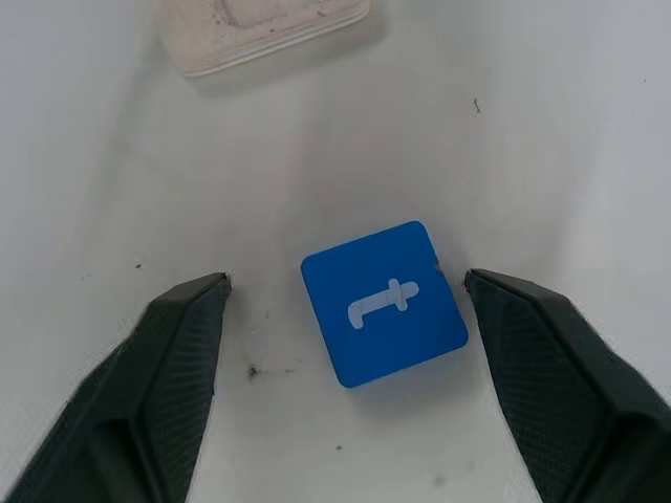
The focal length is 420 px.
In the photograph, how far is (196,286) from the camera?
86 millimetres

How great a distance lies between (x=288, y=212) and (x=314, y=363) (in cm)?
4.1

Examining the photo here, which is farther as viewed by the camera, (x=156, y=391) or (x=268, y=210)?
(x=268, y=210)

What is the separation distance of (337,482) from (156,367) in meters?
0.057

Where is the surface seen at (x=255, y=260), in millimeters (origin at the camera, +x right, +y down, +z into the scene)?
(-20, 2, 112)

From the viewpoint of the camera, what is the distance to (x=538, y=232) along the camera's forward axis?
11.2 cm

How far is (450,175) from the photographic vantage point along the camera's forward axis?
11.7 cm

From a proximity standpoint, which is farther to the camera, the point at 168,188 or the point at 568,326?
the point at 168,188

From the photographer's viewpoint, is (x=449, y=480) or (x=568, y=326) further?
(x=449, y=480)

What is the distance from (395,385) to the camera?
104mm

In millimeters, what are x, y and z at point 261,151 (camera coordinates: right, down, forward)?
(-20, -29, 119)

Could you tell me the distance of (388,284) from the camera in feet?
0.319

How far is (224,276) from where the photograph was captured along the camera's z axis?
0.296ft

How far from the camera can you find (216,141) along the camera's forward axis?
12.0 centimetres

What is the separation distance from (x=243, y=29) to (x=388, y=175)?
6.1 cm

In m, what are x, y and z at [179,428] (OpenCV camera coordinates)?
(-0.025, 0.030, 0.069)

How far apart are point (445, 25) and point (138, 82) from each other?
0.095 metres

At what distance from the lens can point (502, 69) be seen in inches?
4.86

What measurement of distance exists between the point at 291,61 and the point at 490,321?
92mm

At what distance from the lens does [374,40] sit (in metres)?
0.126

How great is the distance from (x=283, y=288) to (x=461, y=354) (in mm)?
49
